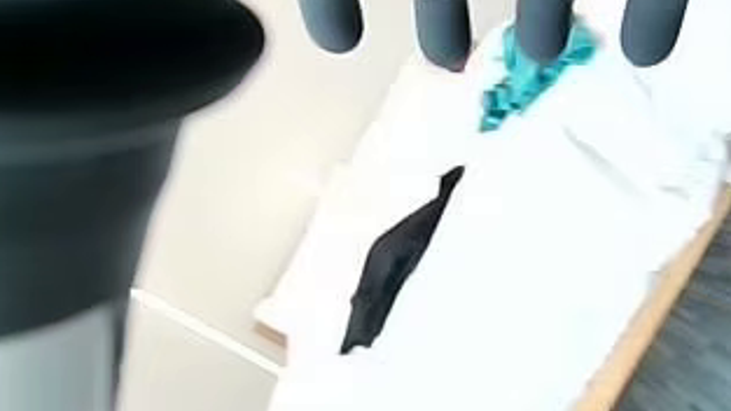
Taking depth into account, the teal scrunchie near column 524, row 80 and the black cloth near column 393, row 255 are 313 mm apart.
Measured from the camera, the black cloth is 1056 mm away.
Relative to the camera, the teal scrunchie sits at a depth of 1042 mm.
